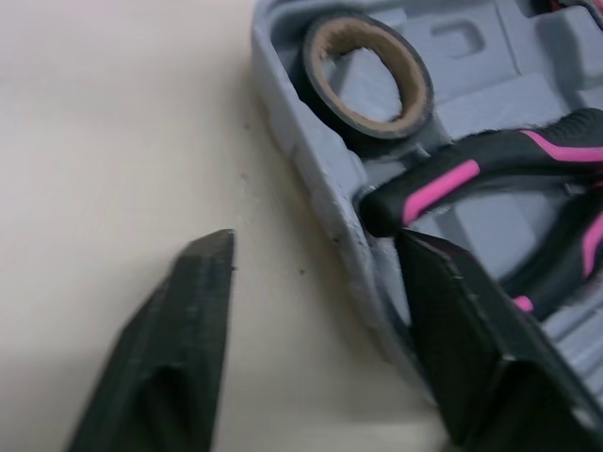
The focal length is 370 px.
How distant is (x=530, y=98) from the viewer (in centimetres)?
12.5

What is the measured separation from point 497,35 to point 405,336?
11.3 cm

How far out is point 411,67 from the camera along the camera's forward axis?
0.106 metres

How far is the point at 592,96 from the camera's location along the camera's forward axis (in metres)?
0.128

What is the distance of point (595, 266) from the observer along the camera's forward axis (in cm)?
11.2

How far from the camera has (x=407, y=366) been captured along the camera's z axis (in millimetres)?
93

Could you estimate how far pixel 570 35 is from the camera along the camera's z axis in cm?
12.9

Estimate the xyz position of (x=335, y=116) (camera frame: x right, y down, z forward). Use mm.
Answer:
(9, -29, 97)

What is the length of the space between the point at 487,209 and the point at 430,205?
0.030m

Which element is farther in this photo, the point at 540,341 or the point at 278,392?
the point at 278,392

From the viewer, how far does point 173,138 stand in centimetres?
10.4

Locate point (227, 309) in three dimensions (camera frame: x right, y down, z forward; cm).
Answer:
(-1.9, 2.1, 9.1)

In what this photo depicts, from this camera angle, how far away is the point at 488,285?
0.221 ft

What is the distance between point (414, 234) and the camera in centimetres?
9.5

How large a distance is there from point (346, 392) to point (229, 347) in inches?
1.34

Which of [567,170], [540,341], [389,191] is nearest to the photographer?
[540,341]

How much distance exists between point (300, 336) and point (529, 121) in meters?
0.104

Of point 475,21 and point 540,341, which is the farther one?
point 475,21

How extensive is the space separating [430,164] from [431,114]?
0.75 inches

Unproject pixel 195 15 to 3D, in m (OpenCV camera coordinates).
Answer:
(-0.032, -0.064, 0.110)

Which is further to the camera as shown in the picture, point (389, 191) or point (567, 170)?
point (567, 170)

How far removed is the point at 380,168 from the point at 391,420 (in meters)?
0.072

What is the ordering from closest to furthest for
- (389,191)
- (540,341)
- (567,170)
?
(540,341) → (389,191) → (567,170)
